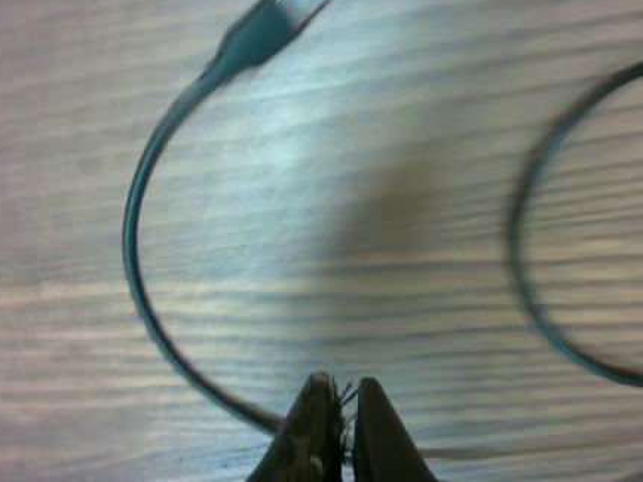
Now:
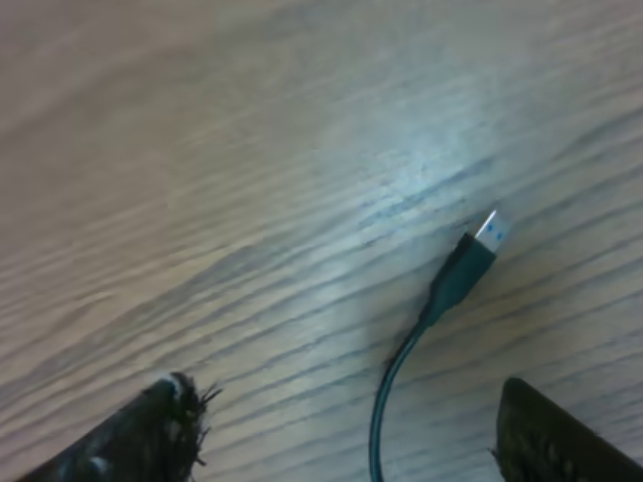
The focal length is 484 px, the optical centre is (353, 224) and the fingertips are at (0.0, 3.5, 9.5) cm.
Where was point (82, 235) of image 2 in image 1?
out of view
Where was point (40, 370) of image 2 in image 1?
out of view
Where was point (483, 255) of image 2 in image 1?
[284, 21]
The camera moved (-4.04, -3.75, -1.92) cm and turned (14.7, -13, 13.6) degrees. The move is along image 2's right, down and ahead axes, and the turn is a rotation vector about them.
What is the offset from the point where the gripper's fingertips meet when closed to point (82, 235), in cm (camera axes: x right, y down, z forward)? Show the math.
In image 1: out of view, so can't triangulate
Estimated depth ≈ 22.6 cm
Right of the camera = (x − centre x) × depth / focal length = (82 − 353) × 22.6 / 484 = -12.7 cm
Down from the camera = (y − centre y) × depth / focal length = (235 − 224) × 22.6 / 484 = 0.5 cm
Offset = (right, down, depth) − fingertips = (-12.7, 0.5, 22.6) − (0.0, 3.5, 9.5) = (-12.7, -3.0, 13.1) cm
Is that point where the fingertips would close? no
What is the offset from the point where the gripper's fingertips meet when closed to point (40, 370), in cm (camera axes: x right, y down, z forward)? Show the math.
In image 1: out of view, so can't triangulate
Estimated depth ≈ 22.8 cm
Right of the camera ≈ -14.9 cm
Down from the camera ≈ 6.9 cm
Offset = (right, down, depth) − fingertips = (-14.9, 6.9, 22.8) − (0.0, 3.5, 9.5) = (-14.9, 3.4, 13.3) cm
Is that point where the fingertips would close? no
